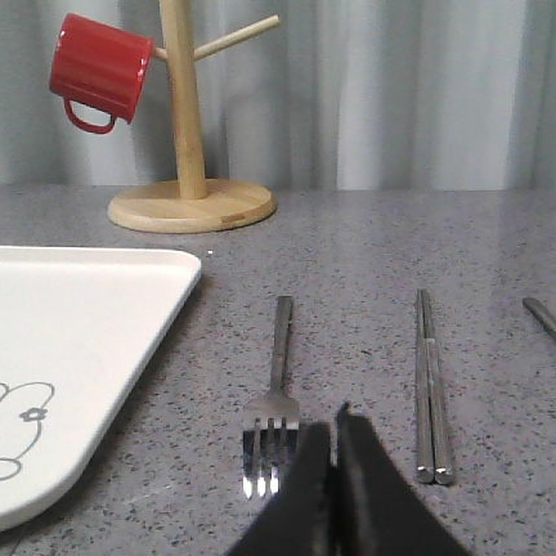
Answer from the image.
The side-to-side move that centers the gripper on the fork handle at 283,301 is 3.2cm left.
Aligning the TCP with the white plate at 40,337 requires a shift to the left.
The fingertips would draw even with the fork handle at 283,301 after a forward move of 27.4cm.
